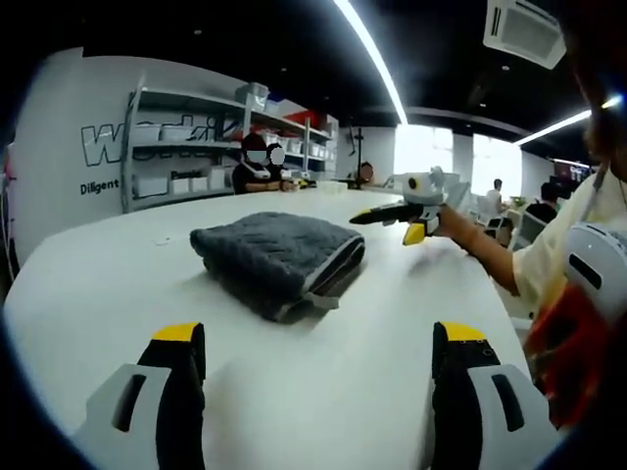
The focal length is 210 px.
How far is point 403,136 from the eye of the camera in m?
5.135

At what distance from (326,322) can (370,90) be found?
4.748 metres

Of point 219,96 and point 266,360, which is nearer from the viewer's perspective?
point 266,360

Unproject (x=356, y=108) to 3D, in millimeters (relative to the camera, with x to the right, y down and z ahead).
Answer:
(996, -3273, 4575)

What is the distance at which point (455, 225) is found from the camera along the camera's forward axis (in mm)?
343

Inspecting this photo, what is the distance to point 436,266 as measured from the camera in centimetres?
30.4

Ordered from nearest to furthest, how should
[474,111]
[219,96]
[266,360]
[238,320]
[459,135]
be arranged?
1. [266,360]
2. [238,320]
3. [219,96]
4. [474,111]
5. [459,135]

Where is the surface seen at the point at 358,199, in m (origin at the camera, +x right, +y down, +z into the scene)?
(0.237, -0.211, 1.185)

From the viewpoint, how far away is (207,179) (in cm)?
229.7

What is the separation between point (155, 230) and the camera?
424 mm

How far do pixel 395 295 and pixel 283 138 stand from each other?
3522mm

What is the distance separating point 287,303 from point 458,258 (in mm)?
346

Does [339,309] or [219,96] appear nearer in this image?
[339,309]

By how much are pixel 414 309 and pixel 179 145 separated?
7.850 ft

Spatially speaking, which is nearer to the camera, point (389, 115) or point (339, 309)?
point (339, 309)

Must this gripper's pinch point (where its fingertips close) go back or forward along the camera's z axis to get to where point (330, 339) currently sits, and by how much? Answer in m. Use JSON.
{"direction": "forward", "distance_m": 0.034}

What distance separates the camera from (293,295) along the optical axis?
17.7cm

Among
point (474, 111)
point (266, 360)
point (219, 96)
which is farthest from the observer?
point (474, 111)

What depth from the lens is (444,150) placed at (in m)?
4.645

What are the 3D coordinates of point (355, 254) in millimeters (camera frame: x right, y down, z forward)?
(51, 25, 280)

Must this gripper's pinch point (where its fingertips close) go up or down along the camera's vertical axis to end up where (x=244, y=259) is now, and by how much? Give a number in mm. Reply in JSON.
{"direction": "up", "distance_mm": 27}

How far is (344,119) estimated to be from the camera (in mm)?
5337

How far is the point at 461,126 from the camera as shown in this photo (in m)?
4.166

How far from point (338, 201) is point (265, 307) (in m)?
0.930

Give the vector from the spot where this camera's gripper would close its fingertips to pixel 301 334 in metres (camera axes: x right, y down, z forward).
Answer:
(-0.011, 0.034, 0.039)

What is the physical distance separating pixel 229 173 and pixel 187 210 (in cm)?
205.2

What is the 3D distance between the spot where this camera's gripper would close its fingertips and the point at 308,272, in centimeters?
6.9
